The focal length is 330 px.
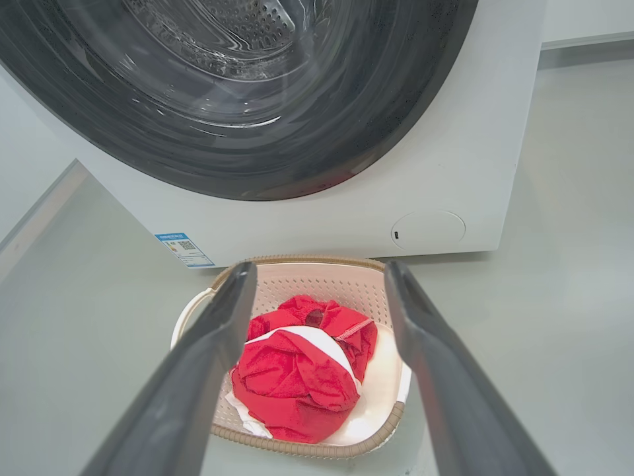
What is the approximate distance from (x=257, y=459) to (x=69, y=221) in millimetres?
1058

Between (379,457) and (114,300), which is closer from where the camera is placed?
(379,457)

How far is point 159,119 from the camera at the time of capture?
1.381 feet

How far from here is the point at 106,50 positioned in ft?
1.274

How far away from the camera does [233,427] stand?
391 mm

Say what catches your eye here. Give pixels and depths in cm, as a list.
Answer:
- laundry basket (319,283): 49.2 cm

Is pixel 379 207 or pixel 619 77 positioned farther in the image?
pixel 619 77

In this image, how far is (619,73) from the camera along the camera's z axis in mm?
788

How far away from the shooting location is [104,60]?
39.2 centimetres

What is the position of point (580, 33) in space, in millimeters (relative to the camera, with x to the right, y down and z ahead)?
(641, -500, 771)

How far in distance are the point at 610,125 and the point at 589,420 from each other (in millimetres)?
646

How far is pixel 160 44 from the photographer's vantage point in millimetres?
395

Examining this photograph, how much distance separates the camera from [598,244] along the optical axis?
19.75 inches

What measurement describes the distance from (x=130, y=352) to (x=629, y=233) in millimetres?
936

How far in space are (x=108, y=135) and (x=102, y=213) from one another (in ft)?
2.541

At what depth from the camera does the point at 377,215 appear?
493 millimetres

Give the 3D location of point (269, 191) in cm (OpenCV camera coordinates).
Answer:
(-6.1, -6.0, 43.7)

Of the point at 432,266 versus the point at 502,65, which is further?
the point at 432,266
